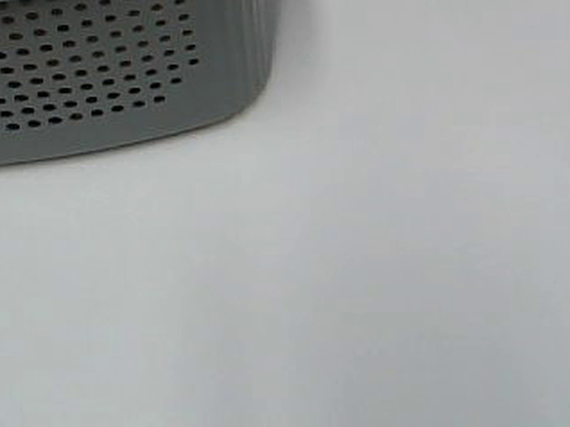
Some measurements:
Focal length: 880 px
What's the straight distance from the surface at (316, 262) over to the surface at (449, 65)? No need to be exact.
Straight line: 139 mm.
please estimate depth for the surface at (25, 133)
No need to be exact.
The depth is 428 mm.
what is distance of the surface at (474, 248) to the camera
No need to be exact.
Maybe 414 mm.
